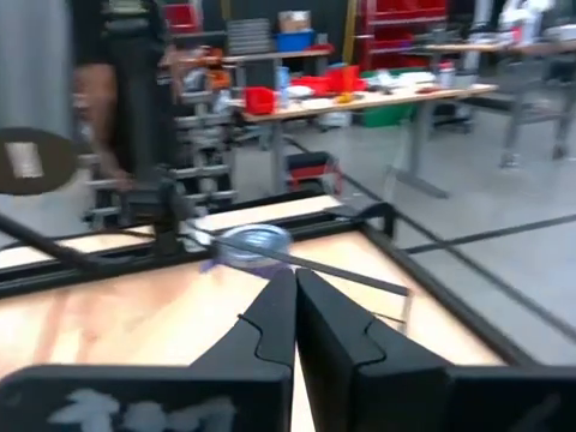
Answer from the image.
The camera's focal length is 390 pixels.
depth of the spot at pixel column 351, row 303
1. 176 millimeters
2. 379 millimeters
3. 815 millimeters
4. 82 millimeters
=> 4
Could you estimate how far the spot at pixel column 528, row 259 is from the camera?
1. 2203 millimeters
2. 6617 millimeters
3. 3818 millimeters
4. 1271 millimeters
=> 1
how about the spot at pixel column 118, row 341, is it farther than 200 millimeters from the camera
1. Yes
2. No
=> 1
